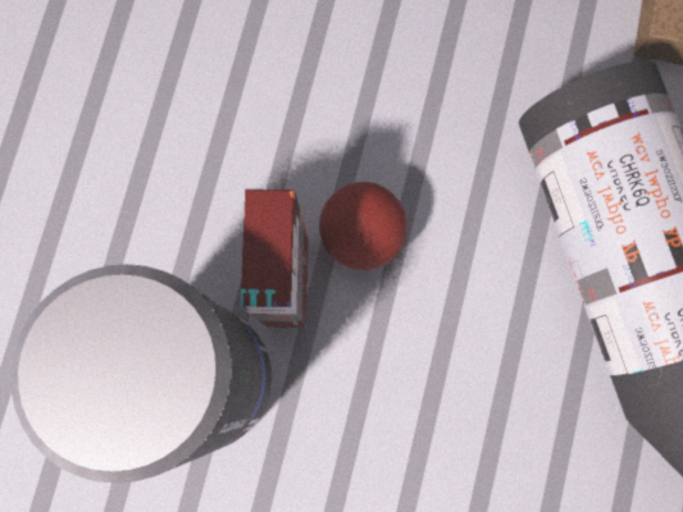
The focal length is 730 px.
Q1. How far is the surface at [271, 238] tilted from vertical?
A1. ~90 degrees

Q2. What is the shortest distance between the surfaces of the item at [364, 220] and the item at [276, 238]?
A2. ~0.6 cm

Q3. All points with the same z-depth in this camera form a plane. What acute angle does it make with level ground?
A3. ~11 degrees

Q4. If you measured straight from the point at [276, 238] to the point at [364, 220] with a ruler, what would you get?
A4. ~5.8 cm

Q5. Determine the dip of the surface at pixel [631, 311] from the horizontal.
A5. ~48 degrees

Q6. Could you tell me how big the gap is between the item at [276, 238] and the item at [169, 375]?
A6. ~0.5 cm

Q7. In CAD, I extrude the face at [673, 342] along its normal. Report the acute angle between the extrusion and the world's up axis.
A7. ~27 degrees

